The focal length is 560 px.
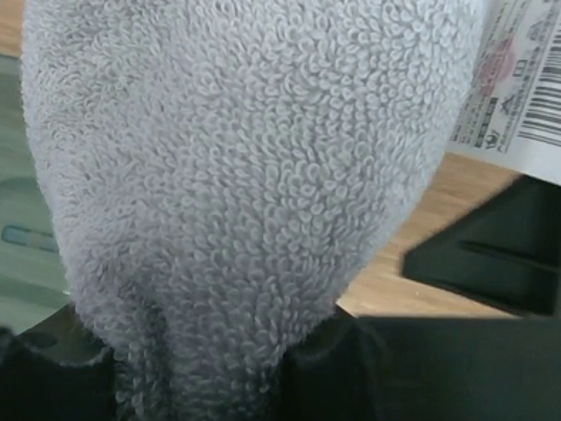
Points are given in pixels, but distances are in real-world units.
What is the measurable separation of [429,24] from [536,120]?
62 mm

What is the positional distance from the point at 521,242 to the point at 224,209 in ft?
0.70

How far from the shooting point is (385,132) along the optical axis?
2.93 inches

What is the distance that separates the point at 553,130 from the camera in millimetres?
122

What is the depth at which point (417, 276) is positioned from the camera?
28.7 centimetres

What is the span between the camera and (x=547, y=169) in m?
0.12

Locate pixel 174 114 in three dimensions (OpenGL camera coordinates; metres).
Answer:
(-0.013, 0.012, -0.069)

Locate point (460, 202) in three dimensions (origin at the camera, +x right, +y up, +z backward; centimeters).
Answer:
(14.8, 0.7, -48.3)

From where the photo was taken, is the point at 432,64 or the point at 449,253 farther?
the point at 449,253

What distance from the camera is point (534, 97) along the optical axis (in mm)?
123

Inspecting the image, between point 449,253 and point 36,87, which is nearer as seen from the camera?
point 36,87

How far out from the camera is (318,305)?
0.08 metres

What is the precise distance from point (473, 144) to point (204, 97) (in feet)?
0.28

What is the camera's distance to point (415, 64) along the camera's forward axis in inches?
2.90

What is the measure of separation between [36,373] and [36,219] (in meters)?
0.44

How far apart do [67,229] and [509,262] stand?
223mm

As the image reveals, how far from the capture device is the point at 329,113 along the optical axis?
7.1 cm

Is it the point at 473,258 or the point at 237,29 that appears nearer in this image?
the point at 237,29

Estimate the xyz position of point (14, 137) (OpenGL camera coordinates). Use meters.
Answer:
(-0.226, 0.062, -0.452)

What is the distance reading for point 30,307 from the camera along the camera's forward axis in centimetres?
43.6

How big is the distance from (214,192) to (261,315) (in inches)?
0.67
